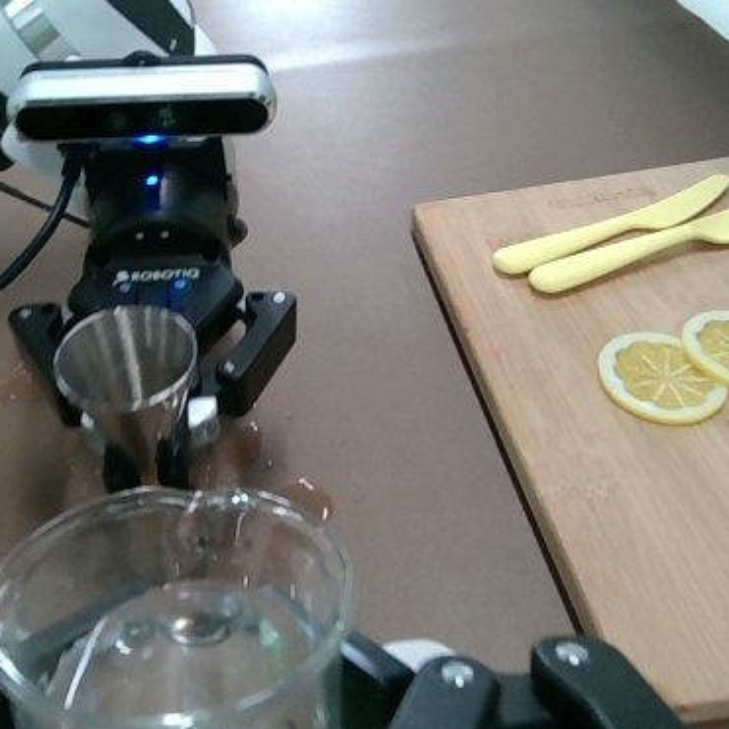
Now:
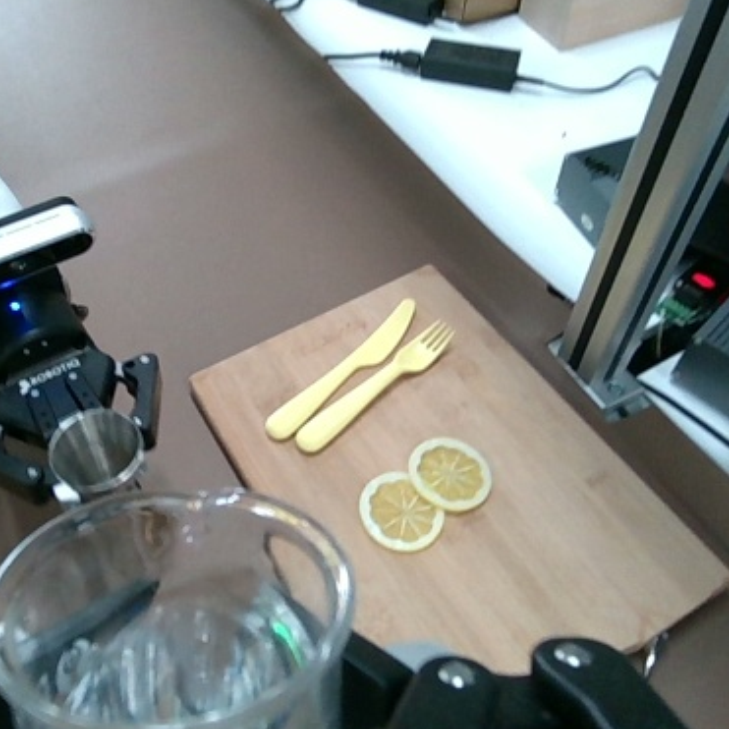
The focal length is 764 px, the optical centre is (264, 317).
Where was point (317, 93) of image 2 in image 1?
[643, 11]
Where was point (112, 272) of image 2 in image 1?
[358, 123]
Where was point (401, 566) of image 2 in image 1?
[646, 435]
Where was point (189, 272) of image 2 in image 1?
[443, 132]
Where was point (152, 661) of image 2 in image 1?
moved
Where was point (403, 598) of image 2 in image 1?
[640, 470]
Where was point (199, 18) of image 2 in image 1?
out of view
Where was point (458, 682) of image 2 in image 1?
on the gripper
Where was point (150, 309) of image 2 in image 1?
[388, 156]
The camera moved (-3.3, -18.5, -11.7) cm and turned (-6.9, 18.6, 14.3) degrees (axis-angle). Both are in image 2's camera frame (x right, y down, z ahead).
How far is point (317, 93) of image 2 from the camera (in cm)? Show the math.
In image 1: (643, 11)
Lens distortion: small
Without the rotation = (643, 11) rotated by (6.9, -18.6, -14.3) degrees = (291, -123)
Shift in y = -123 − 93 = -216 px
Pixels from centre = -123 − 317 = -440 px
Depth = (focal length × move down − pixels from centre × move ahead) ÷ shift = (764 × (-18.5) − (-440) × (-11.7)) ÷ (-216) = (-14134 − 5148) ÷ (-216) = -19282 ÷ (-216) = 89.3 cm
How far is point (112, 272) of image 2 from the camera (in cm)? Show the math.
In image 1: (358, 123)
Lens distortion: small
Without the rotation = (358, 123) rotated by (6.9, -18.6, -14.3) degrees = (41, 29)
Shift in y = 29 − 272 = -243 px
Pixels from centre = 29 − 317 = -288 px
Depth = (focal length × move down − pixels from centre × move ahead) ÷ shift = (764 × (-18.5) − (-288) × (-11.7)) ÷ (-243) = (-14134 − 3369.6) ÷ (-243) = -17503.6 ÷ (-243) = 72.0 cm
